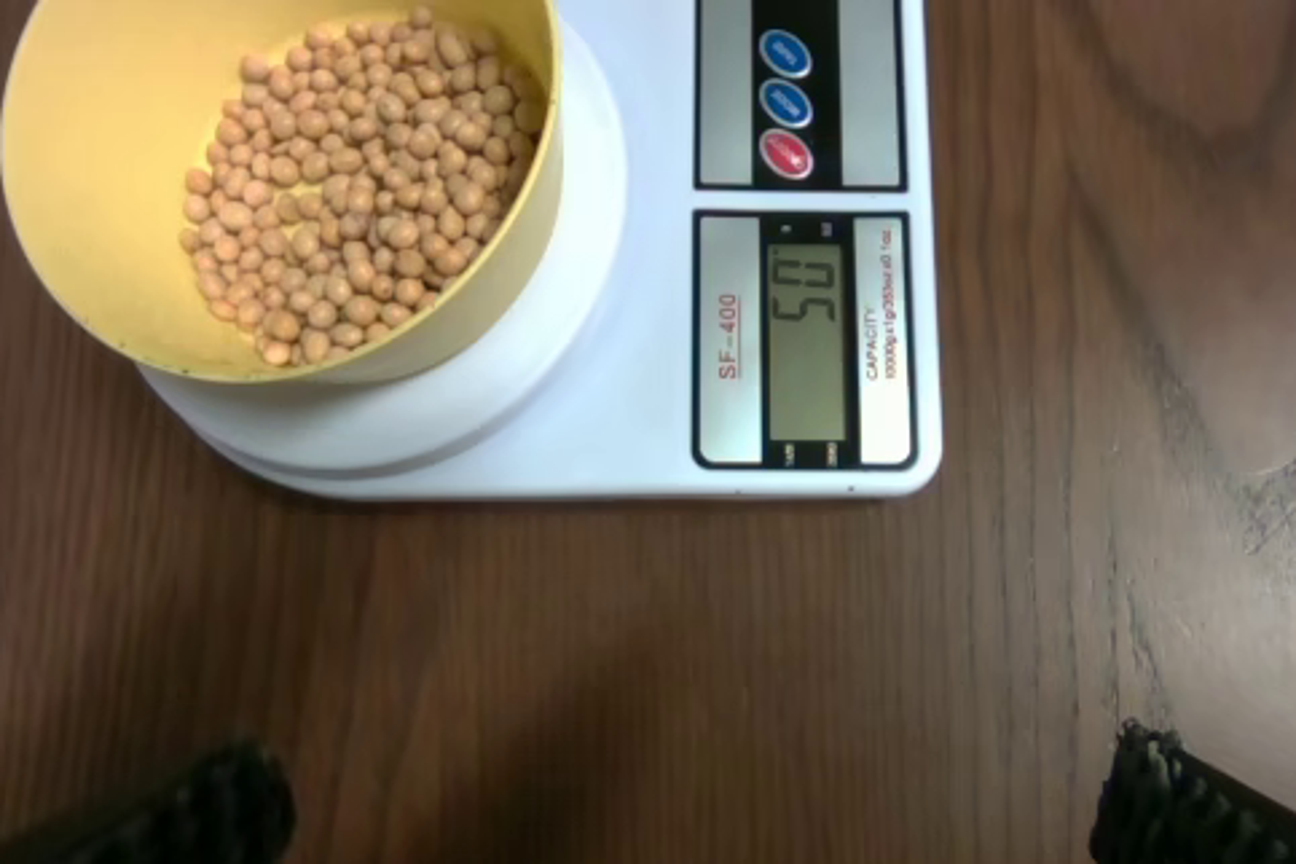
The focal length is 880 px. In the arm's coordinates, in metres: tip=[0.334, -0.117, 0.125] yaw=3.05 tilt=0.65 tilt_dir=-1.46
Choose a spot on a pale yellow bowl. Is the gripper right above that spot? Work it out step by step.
Pale yellow bowl: pixel (122, 81)
Where the gripper would land: (770, 710)
Offset right in the picture ≈ -0.140 m
Offset up in the picture ≈ 0.140 m
Picture right, in the arm's axes = (cos(yaw), sin(yaw)) = (cos(3.05), sin(3.05)) = (-0.996, 0.091)
Picture up, in the arm's axes = (-sin(yaw), cos(yaw)) = (-0.091, -0.996)
Move = offset right * picture right + offset up * picture up = -0.140 * (-0.996, 0.091) + 0.140 * (-0.091, -0.996) = (0.127, -0.152) m
New position = tip + move = (0.334, -0.117) + (0.127, -0.152) = (0.461, -0.269) m
Length of the move = sqrt(0.127^2 + (-0.152)^2) = 0.198 m
Lined up (within 0.02 m)? 0.198 >= 0.02, so no
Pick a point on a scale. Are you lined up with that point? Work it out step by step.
Scale: pixel (701, 363)
Where the gripper would land: (770, 710)
Offset right in the picture ≈ -0.015 m
Offset up in the picture ≈ 0.084 m
Picture right, in the arm's axes = (cos(yaw), sin(yaw)) = (cos(3.05), sin(3.05)) = (-0.996, 0.091)
Picture up, in the arm's axes = (-sin(yaw), cos(yaw)) = (-0.091, -0.996)
Move = offset right * picture right + offset up * picture up = -0.015 * (-0.996, 0.091) + 0.084 * (-0.091, -0.996) = (0.007, -0.085) m
New position = tip + move = (0.334, -0.117) + (0.007, -0.085) = (0.341, -0.202) m
Length of the move = sqrt(0.007^2 + (-0.085)^2) = 0.085 m
Lined up (within 0.02 m)? 0.085 >= 0.02, so no
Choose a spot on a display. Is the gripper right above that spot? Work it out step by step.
Display: pixel (808, 304)
Where the gripper would land: (770, 710)
Offset right in the picture ≈ 0.011 m
Offset up in the picture ≈ 0.099 m
Picture right, in the arm's axes = (cos(yaw), sin(yaw)) = (cos(3.05), sin(3.05)) = (-0.996, 0.091)
Picture up, in the arm's axes = (-sin(yaw), cos(yaw)) = (-0.091, -0.996)
Move = offset right * picture right + offset up * picture up = 0.011 * (-0.996, 0.091) + 0.099 * (-0.091, -0.996) = (-0.020, -0.098) m
New position = tip + move = (0.334, -0.117) + (-0.020, -0.098) = (0.314, -0.215) m
Length of the move = sqrt((-0.020)^2 + (-0.098)^2) = 0.100 m
Lined up (within 0.02 m)? 0.100 >= 0.02, so no
